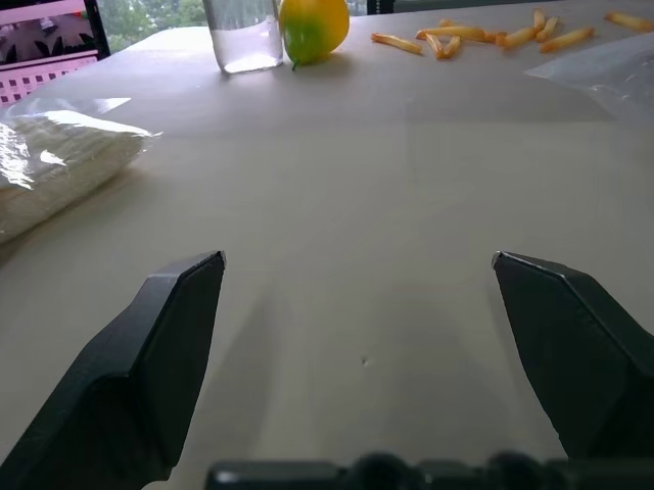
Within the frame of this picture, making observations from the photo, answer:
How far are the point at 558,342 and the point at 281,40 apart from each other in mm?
379

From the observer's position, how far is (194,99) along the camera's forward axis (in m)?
0.34

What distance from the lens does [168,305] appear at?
7.0 centimetres

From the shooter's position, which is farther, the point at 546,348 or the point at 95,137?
the point at 95,137

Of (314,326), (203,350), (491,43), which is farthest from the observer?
(491,43)

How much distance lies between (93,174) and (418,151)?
165 millimetres

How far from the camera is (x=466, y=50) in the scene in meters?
0.36

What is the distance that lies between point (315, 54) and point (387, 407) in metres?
0.35

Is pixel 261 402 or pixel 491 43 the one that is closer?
pixel 261 402

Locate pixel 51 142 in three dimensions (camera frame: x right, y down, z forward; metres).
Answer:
(-0.141, -0.053, 0.203)

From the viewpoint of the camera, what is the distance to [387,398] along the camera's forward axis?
104mm

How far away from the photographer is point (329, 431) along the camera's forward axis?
99mm

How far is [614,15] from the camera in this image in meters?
0.37

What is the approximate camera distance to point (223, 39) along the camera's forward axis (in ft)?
1.21

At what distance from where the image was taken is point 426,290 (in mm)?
130

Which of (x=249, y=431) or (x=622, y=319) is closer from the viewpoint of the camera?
(x=622, y=319)

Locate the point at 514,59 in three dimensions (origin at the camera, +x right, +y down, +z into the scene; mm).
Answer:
(156, -155, 330)

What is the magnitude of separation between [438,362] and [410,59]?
0.32 m

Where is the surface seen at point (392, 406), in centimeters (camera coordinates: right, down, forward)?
(1.7, 4.1, 10.2)

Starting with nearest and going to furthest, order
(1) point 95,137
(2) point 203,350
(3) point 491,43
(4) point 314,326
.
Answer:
(2) point 203,350 → (4) point 314,326 → (1) point 95,137 → (3) point 491,43

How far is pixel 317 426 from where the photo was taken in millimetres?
100

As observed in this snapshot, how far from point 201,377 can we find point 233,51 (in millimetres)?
357
